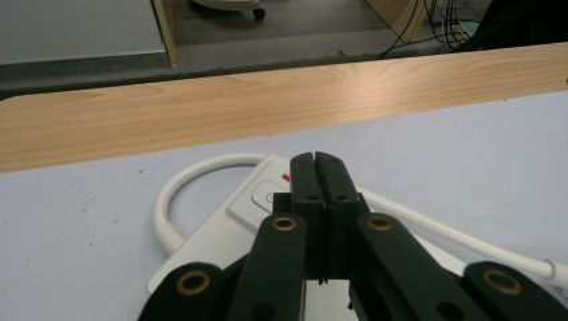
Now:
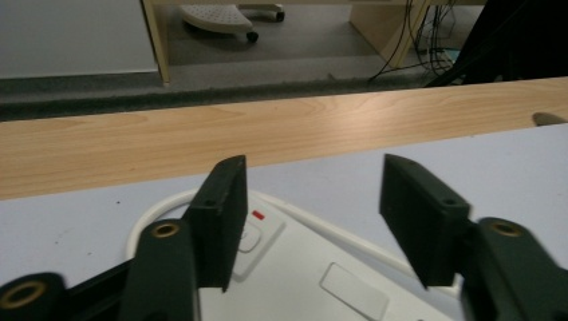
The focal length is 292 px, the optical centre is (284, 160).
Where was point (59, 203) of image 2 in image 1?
[82, 173]
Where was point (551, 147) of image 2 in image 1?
out of view
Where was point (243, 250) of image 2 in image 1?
hidden
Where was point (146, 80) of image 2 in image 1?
[154, 62]
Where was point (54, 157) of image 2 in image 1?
[72, 129]
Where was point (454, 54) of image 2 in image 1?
[471, 25]
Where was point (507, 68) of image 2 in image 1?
[528, 38]
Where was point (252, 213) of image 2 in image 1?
[282, 176]
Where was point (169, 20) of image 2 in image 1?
[174, 0]
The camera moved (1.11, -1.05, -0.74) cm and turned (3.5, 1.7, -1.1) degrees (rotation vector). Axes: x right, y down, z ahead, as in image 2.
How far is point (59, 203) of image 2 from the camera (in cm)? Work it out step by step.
In image 1: (82, 173)
Lens distortion: small
With the camera's turn undone = (82, 173) rotated by (-3.5, -1.7, 1.1) degrees = (68, 187)
Parallax in y = 187 - 203 = -16 px
Pixels from centre = 187 - 160 = 27 px
Depth = (focal length · move down - pixels from centre · move ahead) / parallax = (292 · (-1.05) - 27 · (-0.74)) / (-16) = (-306.6 - (-19.98)) / (-16) = -286.62 / (-16) = 17.9 cm
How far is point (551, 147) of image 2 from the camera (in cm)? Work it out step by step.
In image 1: out of view, so can't triangulate
Depth by eye ≈ 25.8 cm
